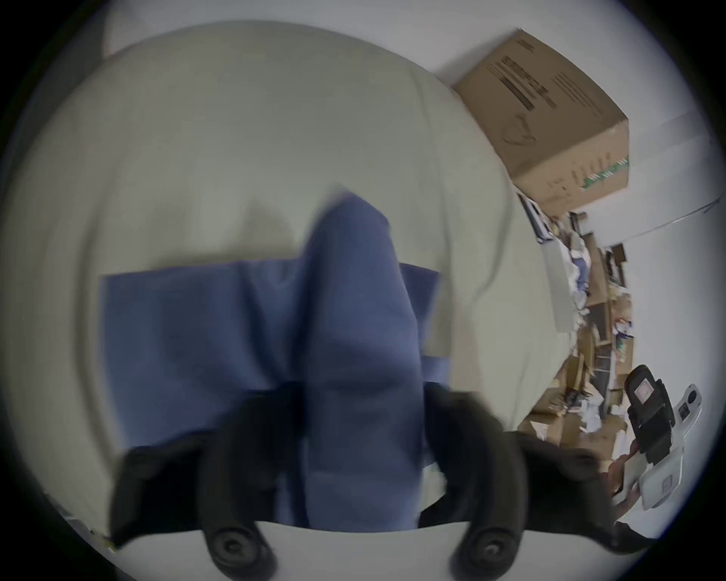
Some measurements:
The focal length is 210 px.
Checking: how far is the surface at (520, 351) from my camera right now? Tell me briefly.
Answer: Roughly 31.7 cm from the viewpoint.
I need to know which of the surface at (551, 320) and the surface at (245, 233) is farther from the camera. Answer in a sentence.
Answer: It would be the surface at (551, 320).
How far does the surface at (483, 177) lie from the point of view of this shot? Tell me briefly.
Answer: 35.4 cm from the camera.
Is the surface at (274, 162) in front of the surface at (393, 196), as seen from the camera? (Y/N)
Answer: Y.
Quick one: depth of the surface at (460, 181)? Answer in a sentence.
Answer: I'd say 29.6 cm.
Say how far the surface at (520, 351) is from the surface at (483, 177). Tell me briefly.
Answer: approx 34.7 cm
